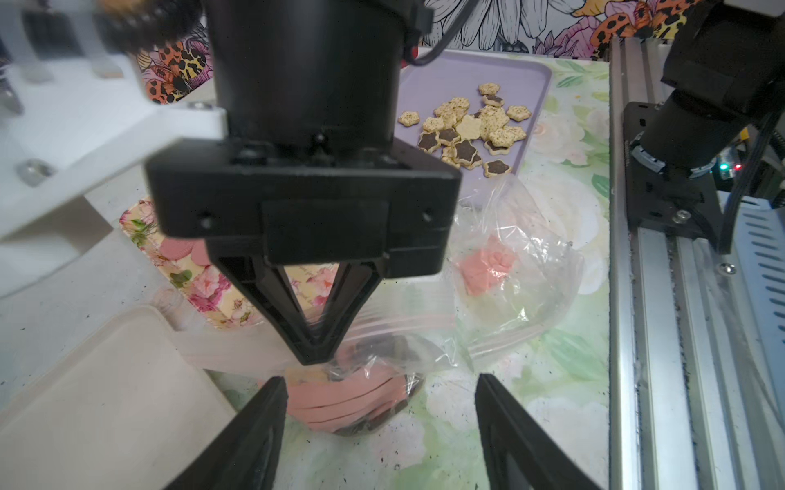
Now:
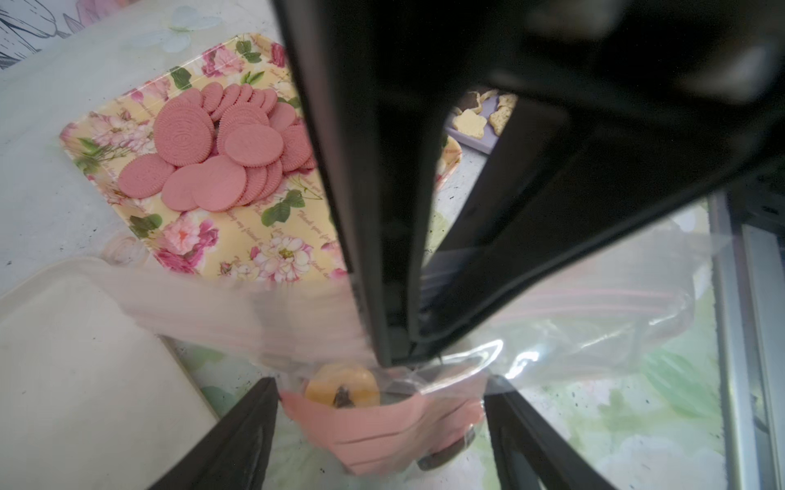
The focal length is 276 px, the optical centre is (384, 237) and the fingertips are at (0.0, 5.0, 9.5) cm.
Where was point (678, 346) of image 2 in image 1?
[577, 329]
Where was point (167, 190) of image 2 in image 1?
[195, 251]
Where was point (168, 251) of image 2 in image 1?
[197, 295]
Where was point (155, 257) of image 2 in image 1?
[188, 301]
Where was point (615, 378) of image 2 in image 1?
[526, 357]
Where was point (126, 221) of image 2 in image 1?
[167, 277]
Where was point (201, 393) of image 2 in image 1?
[223, 395]
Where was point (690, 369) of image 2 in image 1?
[586, 345]
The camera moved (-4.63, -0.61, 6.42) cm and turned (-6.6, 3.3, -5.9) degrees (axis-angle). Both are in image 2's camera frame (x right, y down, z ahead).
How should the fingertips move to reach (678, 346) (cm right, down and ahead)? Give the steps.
In image 1: (577, 329)
Lens distortion: small
Corrected for the turn = (577, 329) rotated by (6.6, -3.3, 5.9) degrees = (540, 309)
Disparity in x = 540 − 678 = -138 px
Pixels from centre = 540 − 384 = 156 px
Depth = (focal length × move right − pixels from centre × move ahead) ÷ disparity = (276 × (-4.63) − 156 × 6.42) ÷ (-138) = (-1277.88 − 1001.52) ÷ (-138) = -2279.4 ÷ (-138) = 16.5 cm
Right of the camera ≈ 17.7 cm
Down from the camera ≈ 6.2 cm
Offset = (right, down, depth) − fingertips = (17.7, 6.2, 16.5) − (0.0, 5.0, 9.5) = (17.7, 1.2, 7.0) cm
Between the fingers? no
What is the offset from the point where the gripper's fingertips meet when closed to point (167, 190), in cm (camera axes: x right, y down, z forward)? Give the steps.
In image 1: (195, 251)
Lens distortion: small
Corrected for the turn = (195, 251) rotated by (6.6, -3.3, 5.9) degrees = (171, 198)
Disparity in y = 198 − 190 = 8 px, too small to triangulate
Depth ≈ 21.8 cm
Right of the camera ≈ -17.1 cm
Down from the camera ≈ -3.5 cm
Offset = (right, down, depth) − fingertips = (-17.1, -3.5, 21.8) − (0.0, 5.0, 9.5) = (-17.1, -8.5, 12.3) cm
Between the fingers? no
